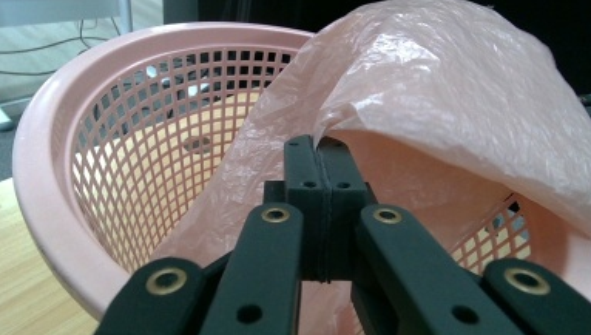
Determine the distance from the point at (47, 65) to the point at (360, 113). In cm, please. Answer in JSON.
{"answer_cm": 210.9}

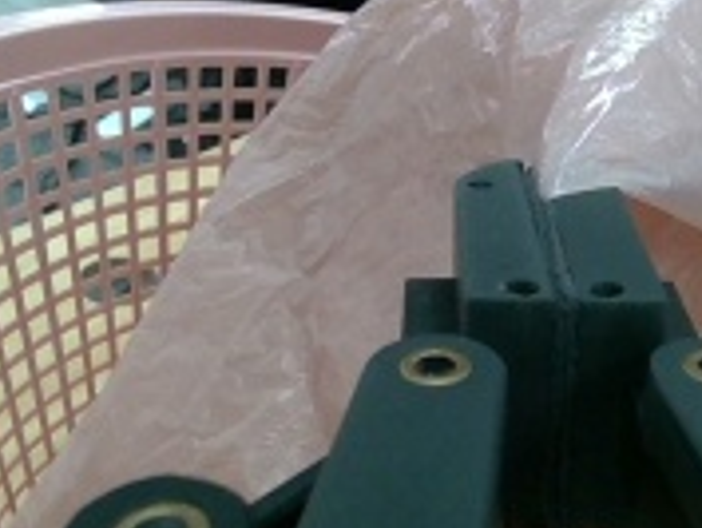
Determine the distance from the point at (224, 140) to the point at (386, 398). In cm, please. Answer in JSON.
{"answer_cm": 25.0}

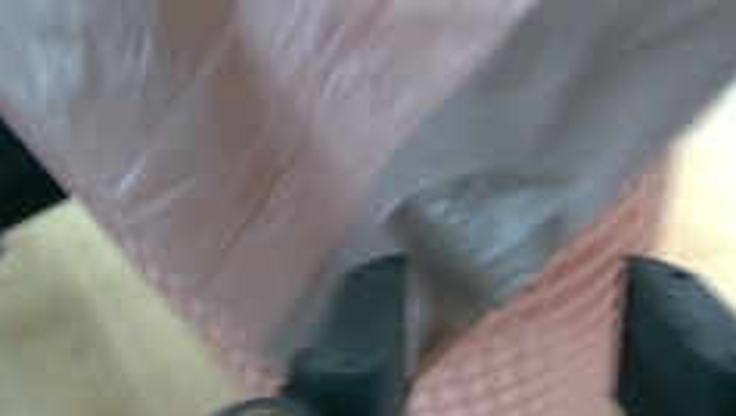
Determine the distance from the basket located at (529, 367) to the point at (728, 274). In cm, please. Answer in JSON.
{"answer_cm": 17.8}

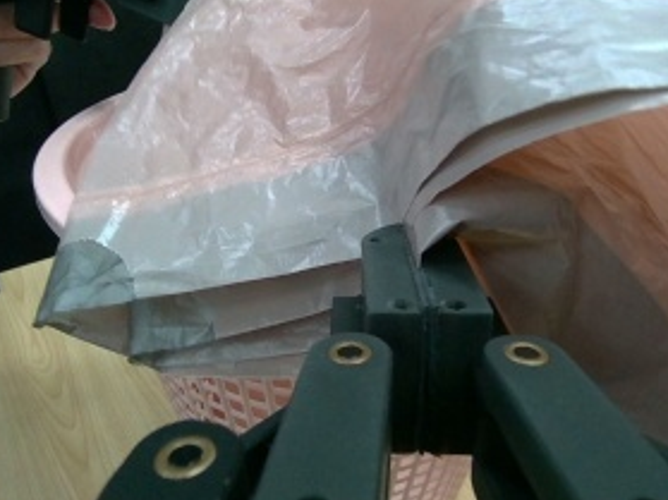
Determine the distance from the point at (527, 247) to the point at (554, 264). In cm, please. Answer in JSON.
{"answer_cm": 0.7}

